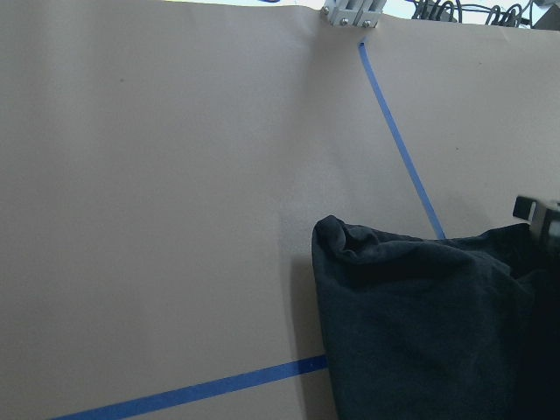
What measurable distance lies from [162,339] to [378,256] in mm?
183

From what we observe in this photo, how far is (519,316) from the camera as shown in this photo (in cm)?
35.2

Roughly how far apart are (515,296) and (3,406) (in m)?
0.395

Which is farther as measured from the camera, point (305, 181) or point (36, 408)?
point (305, 181)

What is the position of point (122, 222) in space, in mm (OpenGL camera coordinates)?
(-126, -8, -323)

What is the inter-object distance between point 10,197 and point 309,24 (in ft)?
1.219

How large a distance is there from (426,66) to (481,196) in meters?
0.189

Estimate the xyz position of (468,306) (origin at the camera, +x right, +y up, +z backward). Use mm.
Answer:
(157, -79, -339)

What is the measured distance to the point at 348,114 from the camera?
0.444 meters

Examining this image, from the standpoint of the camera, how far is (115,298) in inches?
11.67

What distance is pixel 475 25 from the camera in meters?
0.593

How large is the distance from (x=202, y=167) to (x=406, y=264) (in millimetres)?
197

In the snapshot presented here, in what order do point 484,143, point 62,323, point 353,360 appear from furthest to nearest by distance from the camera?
point 484,143 → point 353,360 → point 62,323

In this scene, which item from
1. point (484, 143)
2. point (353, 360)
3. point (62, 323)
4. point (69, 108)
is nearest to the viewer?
point (62, 323)

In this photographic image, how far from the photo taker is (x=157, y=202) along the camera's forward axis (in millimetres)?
339

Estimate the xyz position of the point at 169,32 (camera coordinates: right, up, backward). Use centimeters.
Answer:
(-11.7, 19.0, -43.0)

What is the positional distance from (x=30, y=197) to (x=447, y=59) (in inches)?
20.01

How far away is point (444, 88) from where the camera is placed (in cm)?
50.8

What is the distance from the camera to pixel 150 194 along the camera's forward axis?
1.118 feet

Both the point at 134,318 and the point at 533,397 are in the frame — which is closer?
the point at 134,318

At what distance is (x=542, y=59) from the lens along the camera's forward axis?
60.3cm

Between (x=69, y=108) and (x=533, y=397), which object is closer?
(x=533, y=397)

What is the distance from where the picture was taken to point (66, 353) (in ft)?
0.893
